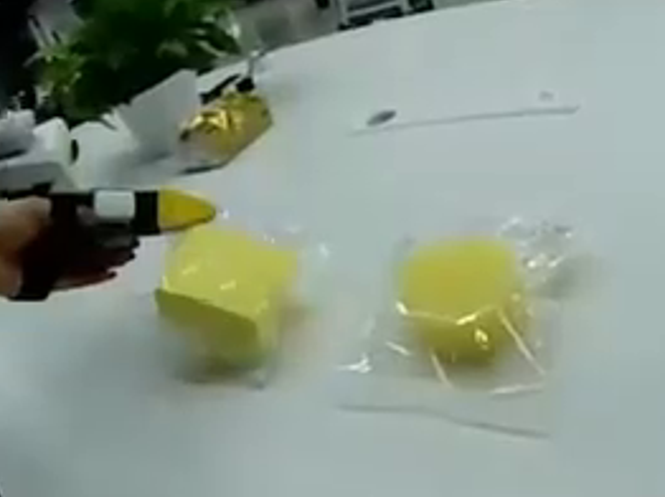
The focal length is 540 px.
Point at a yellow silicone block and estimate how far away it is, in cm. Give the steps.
Location: (460, 282)
Edge pixels: (399, 300), (524, 300)
Size in pixels = 524 - 399 = 125 px
True size: about 7.5 cm
Depth = focal length * true size / size in pixels = 540 * 7.5 / 125 = 32.4 cm
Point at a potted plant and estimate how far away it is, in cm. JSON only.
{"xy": [151, 34], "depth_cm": 75.8}
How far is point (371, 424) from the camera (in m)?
0.312
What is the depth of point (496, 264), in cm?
31.8
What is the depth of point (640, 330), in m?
0.290
